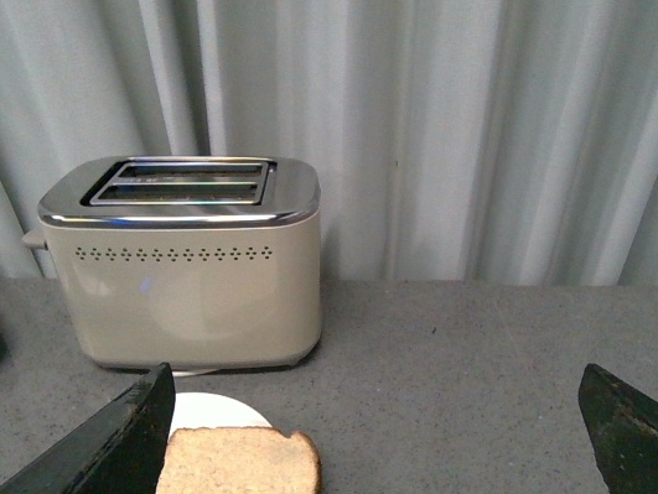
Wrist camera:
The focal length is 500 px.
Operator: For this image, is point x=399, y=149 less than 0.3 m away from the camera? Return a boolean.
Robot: false
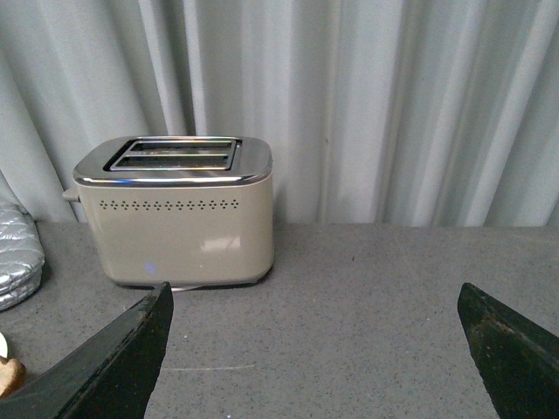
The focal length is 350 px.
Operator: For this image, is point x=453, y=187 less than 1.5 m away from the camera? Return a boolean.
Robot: true
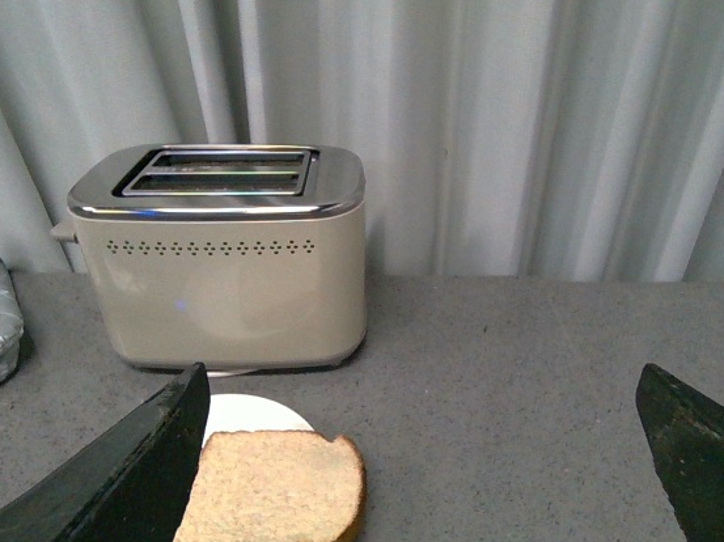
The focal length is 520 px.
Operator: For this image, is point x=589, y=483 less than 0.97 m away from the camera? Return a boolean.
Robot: true
